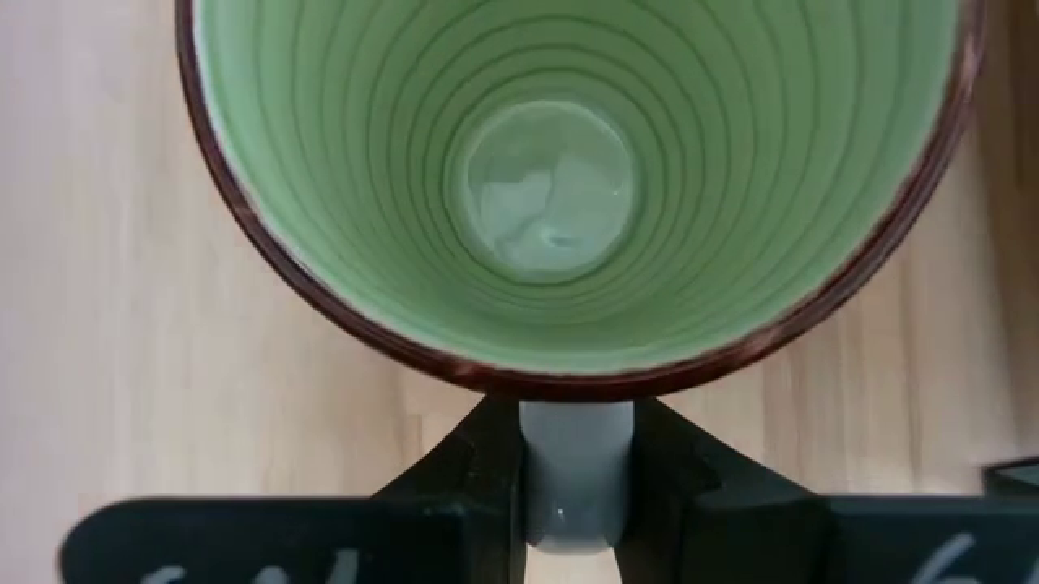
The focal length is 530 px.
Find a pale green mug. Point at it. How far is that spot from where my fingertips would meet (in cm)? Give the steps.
Where the fingertips would meet: at (566, 384), depth ≈ 10.9 cm
Pale green mug: at (569, 180), depth ≈ 14.9 cm
Forward = object depth - fingertip depth = 14.9 - 10.9 = 4.0 cm
Right of the fingertips ≈ 0.5 cm
Down from the fingertips ≈ -5.1 cm
Total distance = √(forward² + right² + down²) = √(4.0² + 0.5² + (-5.1)²) = 6.5 cm
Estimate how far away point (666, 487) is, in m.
0.064
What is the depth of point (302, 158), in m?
0.075
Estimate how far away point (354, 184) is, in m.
0.089
